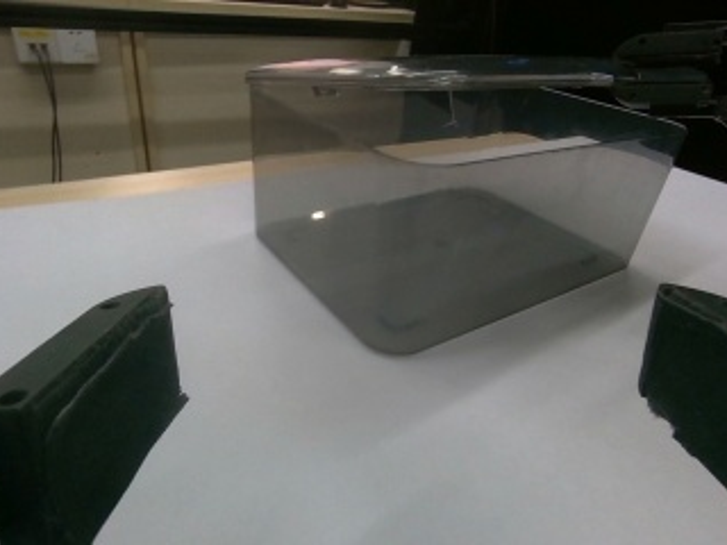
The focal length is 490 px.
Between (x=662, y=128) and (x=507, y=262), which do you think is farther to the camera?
(x=662, y=128)

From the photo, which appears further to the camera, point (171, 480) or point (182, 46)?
point (182, 46)

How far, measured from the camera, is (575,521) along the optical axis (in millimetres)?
176

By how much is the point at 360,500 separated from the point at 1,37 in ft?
4.49

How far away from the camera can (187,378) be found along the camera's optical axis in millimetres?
217

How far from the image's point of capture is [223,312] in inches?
10.21

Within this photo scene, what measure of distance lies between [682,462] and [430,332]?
11.7 cm

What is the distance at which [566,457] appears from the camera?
0.655ft

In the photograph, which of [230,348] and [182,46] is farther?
[182,46]

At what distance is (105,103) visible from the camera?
1287 mm

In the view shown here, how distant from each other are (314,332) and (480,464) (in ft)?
0.34

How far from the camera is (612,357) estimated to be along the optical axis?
259mm

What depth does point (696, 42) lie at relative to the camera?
209mm

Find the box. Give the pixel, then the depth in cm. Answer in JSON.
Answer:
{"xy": [444, 228], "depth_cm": 21.0}

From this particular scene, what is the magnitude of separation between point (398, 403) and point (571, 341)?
0.11 m

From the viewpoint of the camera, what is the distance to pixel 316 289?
0.28 meters

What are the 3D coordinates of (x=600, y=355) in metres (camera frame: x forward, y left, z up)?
(0.260, -0.125, -0.044)

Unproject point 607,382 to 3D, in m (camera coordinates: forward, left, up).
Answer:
(0.242, -0.120, -0.054)
